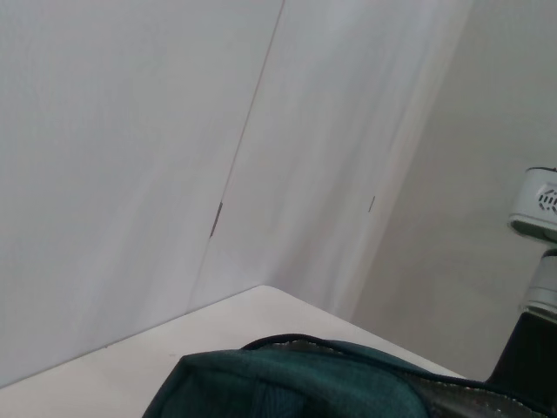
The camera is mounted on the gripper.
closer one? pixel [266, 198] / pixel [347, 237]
pixel [266, 198]

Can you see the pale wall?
yes

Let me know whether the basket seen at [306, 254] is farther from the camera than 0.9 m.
not in the image

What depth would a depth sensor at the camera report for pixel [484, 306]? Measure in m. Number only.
1.46

